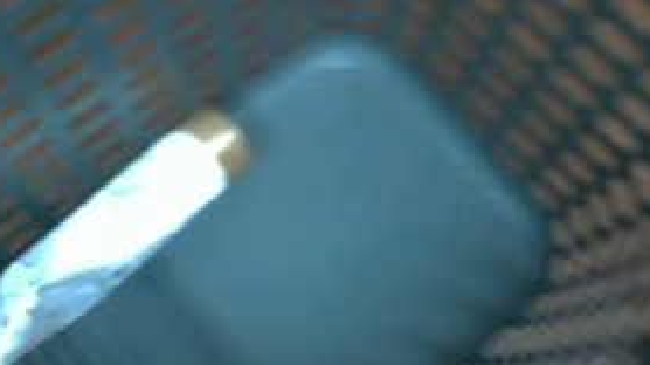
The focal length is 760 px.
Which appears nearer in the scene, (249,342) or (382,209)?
(249,342)

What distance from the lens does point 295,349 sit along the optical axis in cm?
47.5

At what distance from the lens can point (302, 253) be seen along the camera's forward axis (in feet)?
1.629

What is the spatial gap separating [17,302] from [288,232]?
173mm

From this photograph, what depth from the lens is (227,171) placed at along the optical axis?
48.7cm

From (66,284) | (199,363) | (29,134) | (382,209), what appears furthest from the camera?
(382,209)

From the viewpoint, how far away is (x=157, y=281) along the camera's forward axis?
1.585ft

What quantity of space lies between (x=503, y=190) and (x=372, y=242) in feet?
0.314

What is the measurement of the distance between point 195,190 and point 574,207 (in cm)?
23.2

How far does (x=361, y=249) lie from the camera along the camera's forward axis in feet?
1.639

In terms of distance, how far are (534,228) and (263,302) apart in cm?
18.5

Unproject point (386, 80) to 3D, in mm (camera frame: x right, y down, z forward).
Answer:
(43, -71, 542)

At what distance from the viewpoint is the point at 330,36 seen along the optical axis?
53.1cm

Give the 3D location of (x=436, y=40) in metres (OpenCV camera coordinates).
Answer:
(0.070, -0.089, 0.493)

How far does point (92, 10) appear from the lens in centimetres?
34.7

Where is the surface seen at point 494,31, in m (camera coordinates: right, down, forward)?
(0.096, -0.085, 0.440)

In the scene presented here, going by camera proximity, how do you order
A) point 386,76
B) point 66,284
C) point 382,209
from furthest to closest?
1. point 386,76
2. point 382,209
3. point 66,284

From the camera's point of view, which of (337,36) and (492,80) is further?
(337,36)

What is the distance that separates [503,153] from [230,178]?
0.589 ft

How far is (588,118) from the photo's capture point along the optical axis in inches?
16.32

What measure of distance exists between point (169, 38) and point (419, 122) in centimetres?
19.6

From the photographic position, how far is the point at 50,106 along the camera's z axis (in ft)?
1.271

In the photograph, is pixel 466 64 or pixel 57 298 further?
pixel 466 64
